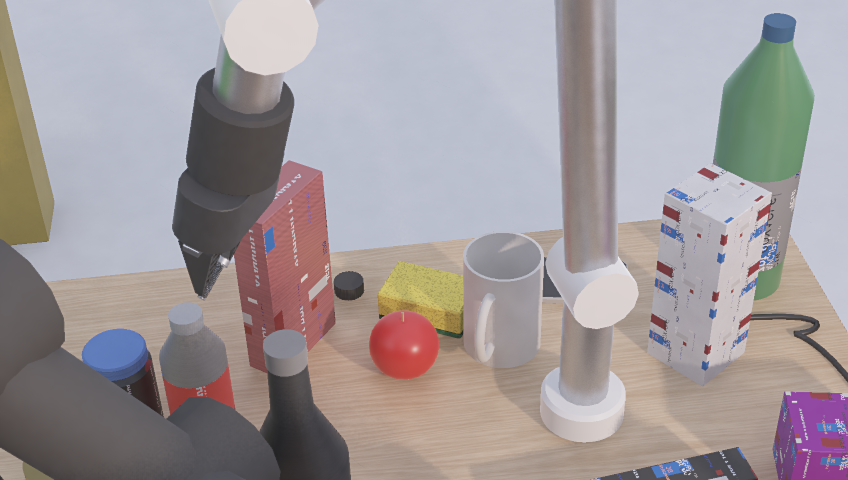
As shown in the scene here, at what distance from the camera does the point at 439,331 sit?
4.453 ft

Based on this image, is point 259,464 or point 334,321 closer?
point 259,464

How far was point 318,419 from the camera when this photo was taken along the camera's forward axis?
0.949m

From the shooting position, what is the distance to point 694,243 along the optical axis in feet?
3.961

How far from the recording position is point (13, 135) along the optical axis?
7.709ft

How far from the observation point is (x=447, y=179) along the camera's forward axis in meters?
2.637

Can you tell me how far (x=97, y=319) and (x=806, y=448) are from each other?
2.410 feet

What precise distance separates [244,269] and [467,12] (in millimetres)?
2053

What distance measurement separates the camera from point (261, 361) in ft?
4.307

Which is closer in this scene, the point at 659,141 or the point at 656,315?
the point at 656,315

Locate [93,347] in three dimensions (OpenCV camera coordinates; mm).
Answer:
(-303, 99, 1199)

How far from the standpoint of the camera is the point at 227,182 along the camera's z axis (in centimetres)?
91.7

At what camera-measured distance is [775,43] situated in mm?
1233

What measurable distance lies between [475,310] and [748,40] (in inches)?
77.72

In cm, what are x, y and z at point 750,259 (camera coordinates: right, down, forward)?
(30.9, 1.8, 123.6)

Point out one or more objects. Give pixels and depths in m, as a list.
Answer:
- cap (348,285): 1.404 m

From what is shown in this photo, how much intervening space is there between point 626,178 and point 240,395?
4.852 ft
